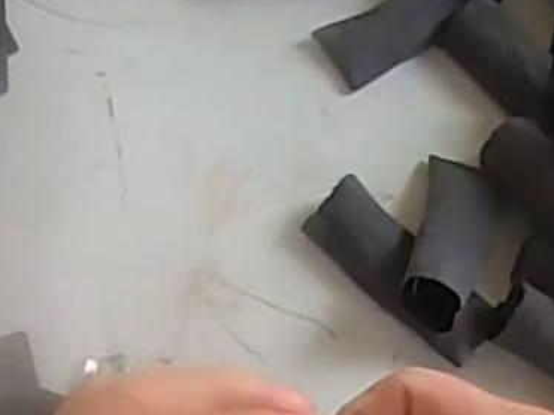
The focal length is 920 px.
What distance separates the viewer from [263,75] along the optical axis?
0.537 meters

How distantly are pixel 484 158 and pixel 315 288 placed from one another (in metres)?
0.110

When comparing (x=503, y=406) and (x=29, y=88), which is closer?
(x=503, y=406)

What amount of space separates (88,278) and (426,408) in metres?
0.260

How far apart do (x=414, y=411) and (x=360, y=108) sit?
298 millimetres

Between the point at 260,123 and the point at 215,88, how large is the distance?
36mm

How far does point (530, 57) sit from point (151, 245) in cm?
22.1

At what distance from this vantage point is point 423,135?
508 millimetres

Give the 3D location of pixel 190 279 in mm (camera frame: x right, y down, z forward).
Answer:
(-44, 37, 463)

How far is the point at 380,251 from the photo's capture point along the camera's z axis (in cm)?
45.2

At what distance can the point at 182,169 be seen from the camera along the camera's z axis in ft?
1.640

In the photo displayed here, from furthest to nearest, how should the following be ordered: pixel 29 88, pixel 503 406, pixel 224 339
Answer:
pixel 29 88 > pixel 224 339 > pixel 503 406

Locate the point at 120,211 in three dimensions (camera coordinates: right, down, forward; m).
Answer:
(-0.084, 0.002, 0.486)

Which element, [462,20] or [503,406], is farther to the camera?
[462,20]

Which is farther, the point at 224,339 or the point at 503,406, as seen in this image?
the point at 224,339

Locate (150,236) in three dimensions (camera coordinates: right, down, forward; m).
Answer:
(-0.067, 0.015, 0.478)

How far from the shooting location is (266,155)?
0.506m

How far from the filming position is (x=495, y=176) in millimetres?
477

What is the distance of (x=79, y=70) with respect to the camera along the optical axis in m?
0.533

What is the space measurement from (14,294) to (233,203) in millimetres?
123

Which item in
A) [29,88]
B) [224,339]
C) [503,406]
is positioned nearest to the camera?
[503,406]

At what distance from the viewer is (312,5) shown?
0.559 meters

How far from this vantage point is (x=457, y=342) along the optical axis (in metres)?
0.428
